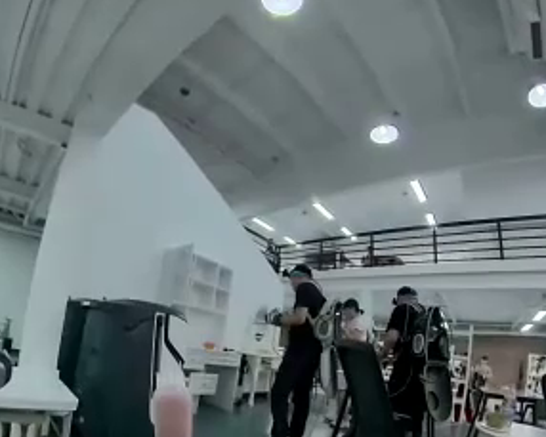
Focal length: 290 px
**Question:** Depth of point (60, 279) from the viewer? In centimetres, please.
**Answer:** 157.2

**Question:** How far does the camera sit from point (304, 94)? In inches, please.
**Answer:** 225.0

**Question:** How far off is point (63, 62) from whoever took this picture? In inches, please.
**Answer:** 65.1

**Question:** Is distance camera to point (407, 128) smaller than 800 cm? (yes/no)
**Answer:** yes

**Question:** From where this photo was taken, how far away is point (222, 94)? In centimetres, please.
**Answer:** 570.4

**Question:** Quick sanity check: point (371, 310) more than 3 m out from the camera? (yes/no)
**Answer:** yes

